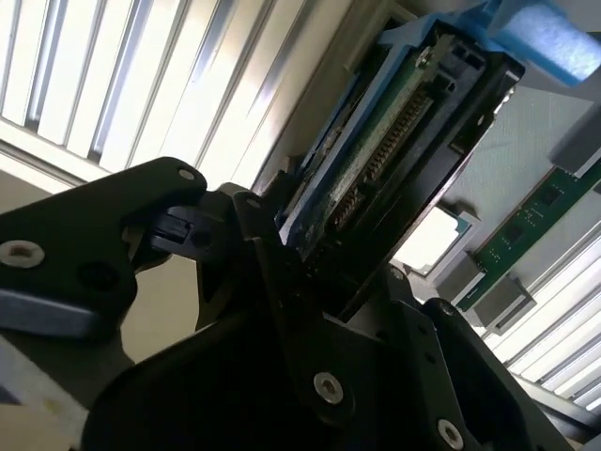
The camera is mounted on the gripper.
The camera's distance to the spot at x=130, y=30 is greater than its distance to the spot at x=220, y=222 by 104 millimetres.
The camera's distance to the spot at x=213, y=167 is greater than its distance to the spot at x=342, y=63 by 39 millimetres.
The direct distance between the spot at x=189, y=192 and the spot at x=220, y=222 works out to 12 millimetres.
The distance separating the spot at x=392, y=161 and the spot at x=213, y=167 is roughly 170 millimetres.
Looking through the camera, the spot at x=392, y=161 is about 102 millimetres away.
